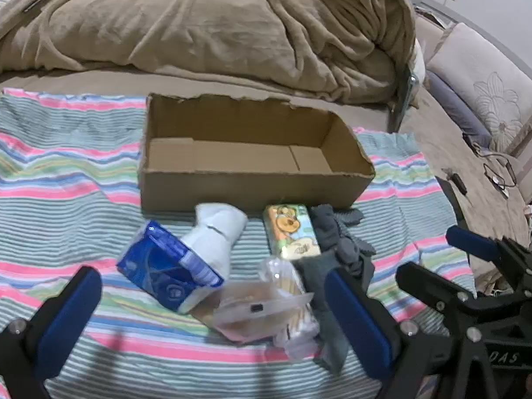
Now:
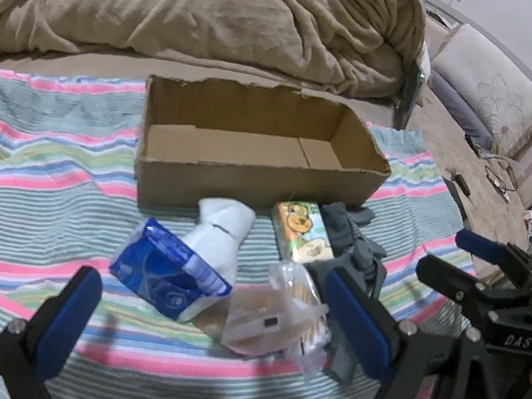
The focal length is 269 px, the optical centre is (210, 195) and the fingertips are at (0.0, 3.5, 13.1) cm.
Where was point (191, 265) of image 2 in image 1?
[186, 260]
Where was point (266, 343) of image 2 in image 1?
[253, 328]
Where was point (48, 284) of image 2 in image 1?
[61, 282]
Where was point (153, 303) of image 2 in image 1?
[155, 296]
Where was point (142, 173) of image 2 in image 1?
[144, 182]
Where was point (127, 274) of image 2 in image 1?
[132, 270]
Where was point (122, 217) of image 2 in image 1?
[127, 222]
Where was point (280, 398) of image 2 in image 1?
[273, 383]
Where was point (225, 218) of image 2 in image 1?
[219, 220]
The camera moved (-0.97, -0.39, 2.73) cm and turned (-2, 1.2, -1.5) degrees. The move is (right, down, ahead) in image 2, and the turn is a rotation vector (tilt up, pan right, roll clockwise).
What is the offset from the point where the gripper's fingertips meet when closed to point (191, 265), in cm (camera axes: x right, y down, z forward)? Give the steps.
In image 1: (186, 260)
Lens distortion: too large to triangulate
Depth by eye ≈ 15.7 cm
Right of the camera = (x - centre x) * depth / focal length = (191 - 210) * 15.7 / 269 = -1.1 cm
Down from the camera = (y - centre y) * depth / focal length = (265 - 195) * 15.7 / 269 = 4.1 cm
From the fingertips = (right, down, depth) - fingertips = (-1.1, 4.1, 15.7) - (0.0, 3.5, 13.1) = (-1.1, 0.6, 2.6) cm
Between the fingers? no
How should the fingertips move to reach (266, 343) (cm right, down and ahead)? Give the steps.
In image 1: (253, 328)
Lens distortion: too large to triangulate
Depth by eye ≈ 14.6 cm
Right of the camera ≈ 3.4 cm
Down from the camera ≈ 9.2 cm
From the fingertips = (right, down, depth) - fingertips = (3.4, 9.2, 14.6) - (0.0, 3.5, 13.1) = (3.4, 5.7, 1.5) cm
Between the fingers? no
